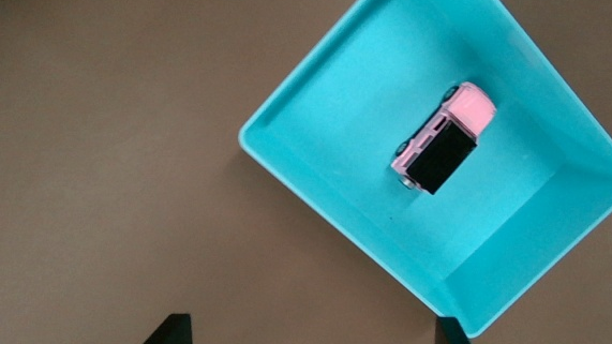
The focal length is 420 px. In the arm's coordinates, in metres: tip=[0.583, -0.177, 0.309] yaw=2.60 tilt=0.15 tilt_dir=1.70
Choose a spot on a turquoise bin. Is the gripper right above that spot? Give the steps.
Turquoise bin: at (547, 175)
Spot straight below the gripper: (307, 167)
Error right in the image ≈ 0.292 m
Error up in the image ≈ -0.025 m
Image right, in the arm's axes = (cos(yaw), sin(yaw)) = (cos(2.60), sin(2.60)) = (-0.857, 0.516)
Image up, in the arm's axes = (-sin(yaw), cos(yaw)) = (-0.516, -0.857)
Move = error right × image right + error up × image up = 0.292 × (-0.857, 0.516) + (-0.025) × (-0.516, -0.857) = (-0.237, 0.172) m
Target = tip + move = (0.583, -0.177) + (-0.237, 0.172) = (0.346, -0.005) m
Length of the move = √((-0.237)² + 0.172²) = 0.293 m
Lined up (within 0.02 m)? 0.293 ≥ 0.02, so no
